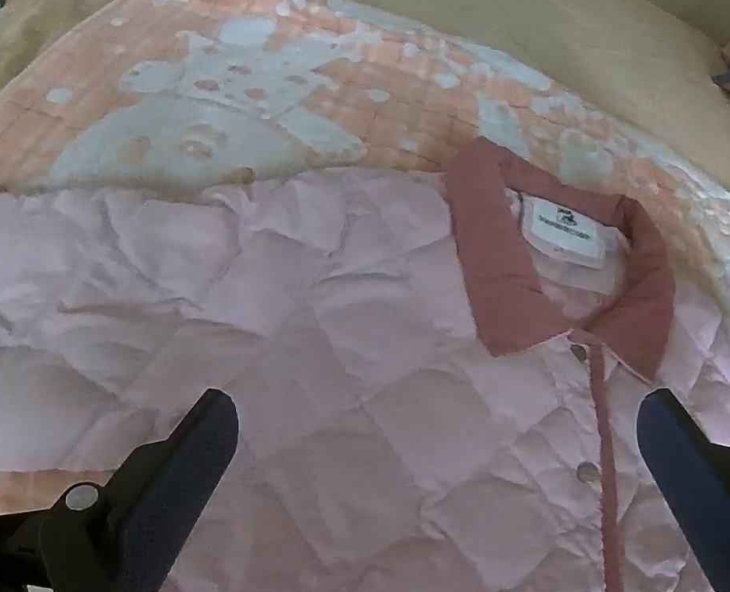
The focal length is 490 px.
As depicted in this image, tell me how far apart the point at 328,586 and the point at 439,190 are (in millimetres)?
293

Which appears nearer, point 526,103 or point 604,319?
point 604,319

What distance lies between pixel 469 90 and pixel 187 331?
0.404 metres

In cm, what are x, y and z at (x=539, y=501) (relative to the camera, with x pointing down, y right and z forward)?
(13.3, 10.6, 27.7)

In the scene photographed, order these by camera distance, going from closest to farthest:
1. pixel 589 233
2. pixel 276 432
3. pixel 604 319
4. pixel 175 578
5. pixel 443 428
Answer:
pixel 175 578, pixel 276 432, pixel 443 428, pixel 604 319, pixel 589 233

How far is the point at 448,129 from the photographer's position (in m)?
0.466

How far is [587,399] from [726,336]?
0.679 ft

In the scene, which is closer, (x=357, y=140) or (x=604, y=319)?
(x=604, y=319)

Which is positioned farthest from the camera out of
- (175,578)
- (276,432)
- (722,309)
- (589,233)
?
(722,309)

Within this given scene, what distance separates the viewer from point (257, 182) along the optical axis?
33.9 centimetres

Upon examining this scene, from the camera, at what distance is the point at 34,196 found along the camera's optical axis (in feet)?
0.907

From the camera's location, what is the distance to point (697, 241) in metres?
0.500

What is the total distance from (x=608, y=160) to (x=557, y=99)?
0.102 m

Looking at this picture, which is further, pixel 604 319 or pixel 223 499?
pixel 604 319

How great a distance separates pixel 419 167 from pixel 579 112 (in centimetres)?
27.2

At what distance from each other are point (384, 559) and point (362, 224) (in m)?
0.218

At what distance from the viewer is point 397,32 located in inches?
19.85

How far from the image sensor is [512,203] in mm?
398

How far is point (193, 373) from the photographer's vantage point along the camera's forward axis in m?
0.253

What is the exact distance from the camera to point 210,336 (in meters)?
0.269

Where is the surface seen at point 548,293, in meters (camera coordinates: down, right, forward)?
(-0.001, 0.145, 0.368)

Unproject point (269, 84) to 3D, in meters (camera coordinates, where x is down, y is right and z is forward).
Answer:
(-0.199, -0.096, 0.433)

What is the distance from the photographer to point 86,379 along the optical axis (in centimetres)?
22.7
